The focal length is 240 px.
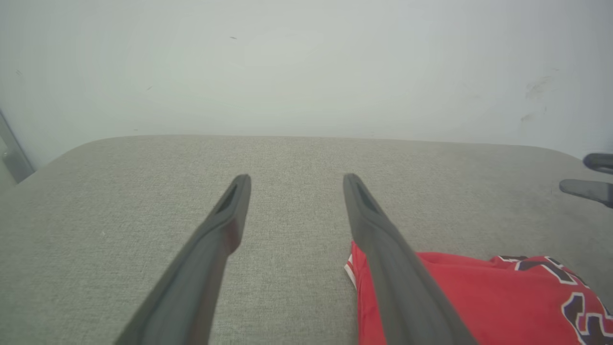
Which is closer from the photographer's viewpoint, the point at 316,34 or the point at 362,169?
the point at 362,169

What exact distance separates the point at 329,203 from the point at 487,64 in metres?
0.62

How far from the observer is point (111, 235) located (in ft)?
0.76

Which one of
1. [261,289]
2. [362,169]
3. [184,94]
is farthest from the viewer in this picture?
[184,94]

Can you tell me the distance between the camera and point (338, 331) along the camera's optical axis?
6.93 inches

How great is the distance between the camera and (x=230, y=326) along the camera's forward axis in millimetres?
173

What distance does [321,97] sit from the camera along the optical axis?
603 mm

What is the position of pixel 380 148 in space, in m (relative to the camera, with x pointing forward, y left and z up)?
(0.439, -0.141, 0.028)

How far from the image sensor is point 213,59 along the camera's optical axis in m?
0.54

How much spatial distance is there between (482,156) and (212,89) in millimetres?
605

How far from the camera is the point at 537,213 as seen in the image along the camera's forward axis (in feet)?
0.99

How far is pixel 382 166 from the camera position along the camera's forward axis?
1.233ft

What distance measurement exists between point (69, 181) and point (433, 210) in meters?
0.48

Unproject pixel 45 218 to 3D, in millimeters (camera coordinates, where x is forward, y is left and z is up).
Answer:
(249, 292, -63)

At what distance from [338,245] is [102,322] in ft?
0.67

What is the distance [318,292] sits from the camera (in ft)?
0.65

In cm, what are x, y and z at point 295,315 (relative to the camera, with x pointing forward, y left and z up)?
(18.3, 0.7, -12.1)

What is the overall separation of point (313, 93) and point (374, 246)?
562 mm

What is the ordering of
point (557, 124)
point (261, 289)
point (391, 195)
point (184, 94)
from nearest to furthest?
point (261, 289)
point (391, 195)
point (184, 94)
point (557, 124)

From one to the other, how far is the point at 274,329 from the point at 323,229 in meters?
0.11

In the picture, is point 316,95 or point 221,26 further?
point 316,95

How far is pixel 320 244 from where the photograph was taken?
0.24 metres
